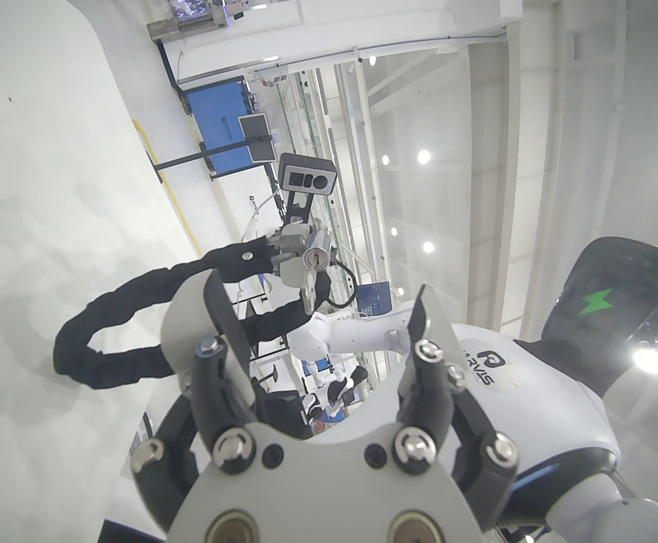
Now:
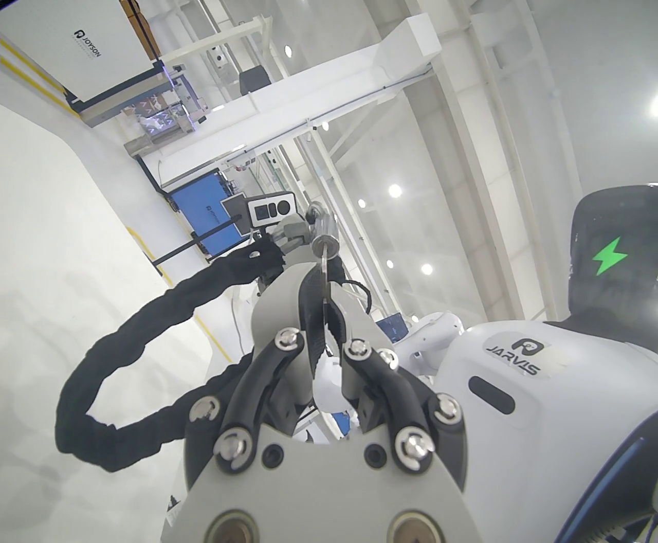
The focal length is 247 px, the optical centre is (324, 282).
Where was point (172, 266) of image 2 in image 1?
[175, 175]
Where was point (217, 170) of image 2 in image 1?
[241, 79]
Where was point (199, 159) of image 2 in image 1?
[225, 60]
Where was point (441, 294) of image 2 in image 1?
[433, 275]
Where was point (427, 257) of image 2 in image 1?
[432, 235]
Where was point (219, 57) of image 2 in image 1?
out of view
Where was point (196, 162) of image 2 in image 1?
[221, 63]
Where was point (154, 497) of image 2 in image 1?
[137, 403]
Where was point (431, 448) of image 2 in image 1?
on the gripper
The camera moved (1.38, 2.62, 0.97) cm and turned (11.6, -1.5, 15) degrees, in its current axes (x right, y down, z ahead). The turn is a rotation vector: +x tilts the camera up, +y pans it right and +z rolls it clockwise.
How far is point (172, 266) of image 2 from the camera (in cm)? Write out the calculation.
Same point in image 1: (175, 175)
Lens distortion: small
Corrected for the turn = (175, 175) rotated by (-11.6, 1.5, -15) degrees = (176, 269)
Parallax in x = 176 − 172 = 4 px, too small to triangulate
Estimated depth ≈ 333.5 cm
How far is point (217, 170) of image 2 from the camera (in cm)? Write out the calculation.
Same point in image 1: (241, 79)
Lens distortion: too large to triangulate
Estimated depth ≈ 426.4 cm
